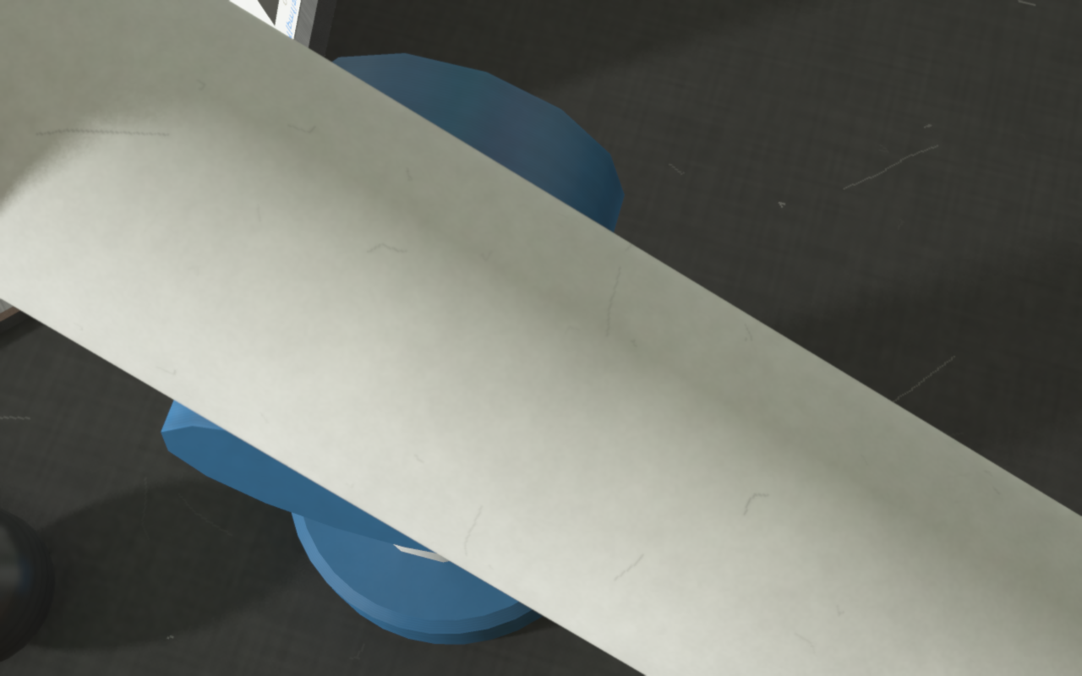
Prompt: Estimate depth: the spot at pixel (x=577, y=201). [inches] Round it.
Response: Approximately 11 in

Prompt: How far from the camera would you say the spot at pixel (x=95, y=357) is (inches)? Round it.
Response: Approximately 19 in

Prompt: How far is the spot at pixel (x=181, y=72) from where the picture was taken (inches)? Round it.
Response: Approximately 8 in

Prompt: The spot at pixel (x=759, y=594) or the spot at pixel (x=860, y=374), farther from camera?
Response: The spot at pixel (x=860, y=374)

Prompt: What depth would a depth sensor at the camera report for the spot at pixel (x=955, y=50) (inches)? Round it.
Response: Approximately 21 in

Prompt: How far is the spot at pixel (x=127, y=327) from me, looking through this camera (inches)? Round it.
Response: Approximately 8 in

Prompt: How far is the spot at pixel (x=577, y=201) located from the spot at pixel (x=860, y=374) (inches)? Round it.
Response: Approximately 9 in

